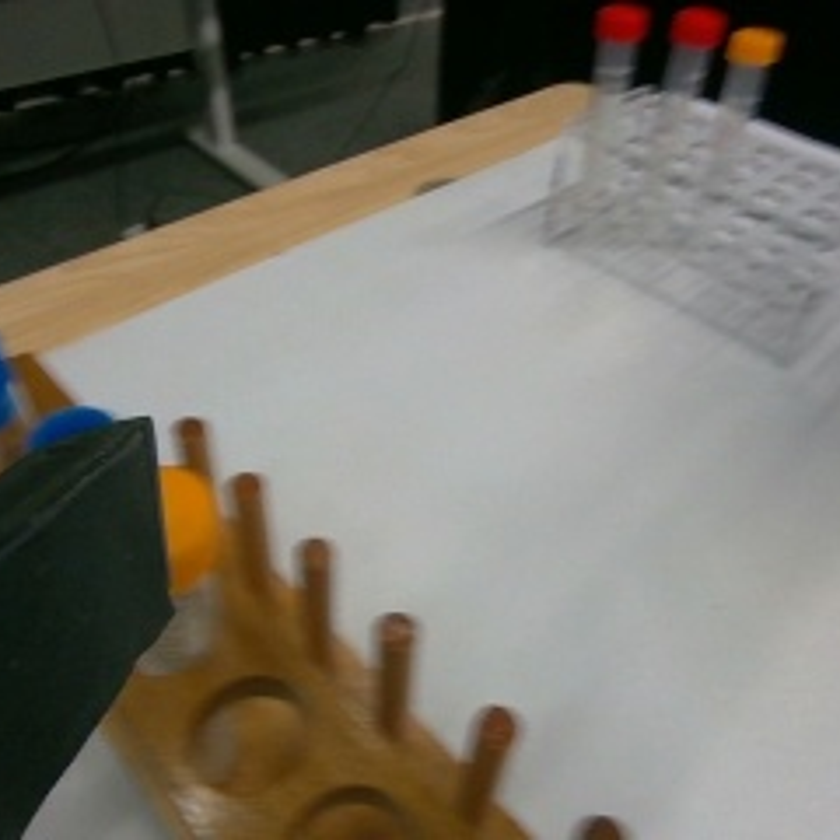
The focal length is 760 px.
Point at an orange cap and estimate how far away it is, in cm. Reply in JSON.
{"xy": [190, 523], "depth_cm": 12.8}
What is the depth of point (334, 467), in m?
0.307
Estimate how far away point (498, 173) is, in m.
0.506
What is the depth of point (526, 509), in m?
0.298
